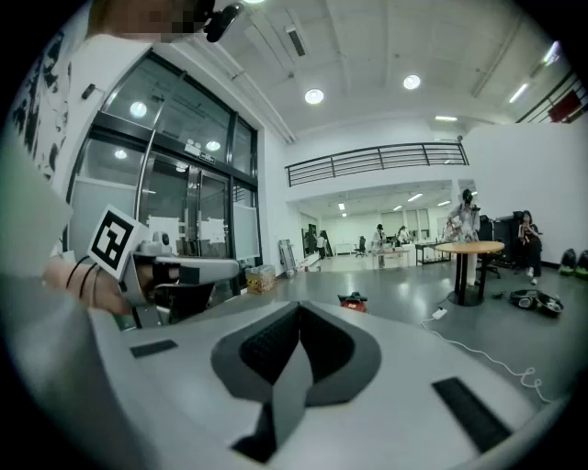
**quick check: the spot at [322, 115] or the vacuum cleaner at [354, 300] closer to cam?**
The vacuum cleaner at [354, 300] is closer to the camera.

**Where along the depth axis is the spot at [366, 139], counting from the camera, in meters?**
Its depth is about 3.81 m.

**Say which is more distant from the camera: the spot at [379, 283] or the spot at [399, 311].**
The spot at [379, 283], I'd say.

